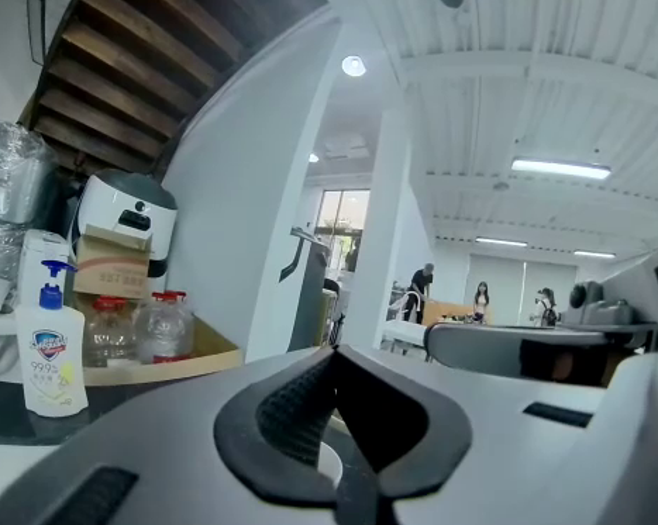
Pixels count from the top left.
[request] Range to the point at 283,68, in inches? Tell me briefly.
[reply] Looking through the camera, the point at 283,68 is about 40.1 inches away.
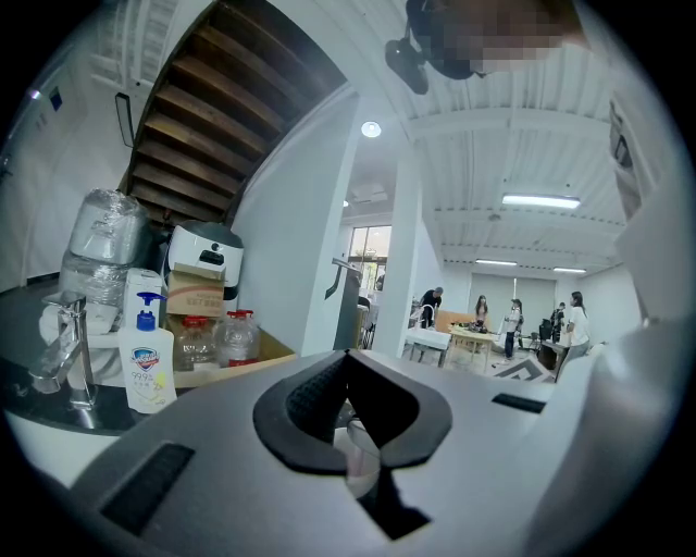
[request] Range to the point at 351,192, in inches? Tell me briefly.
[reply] Looking through the camera, the point at 351,192 is about 199.3 inches away.
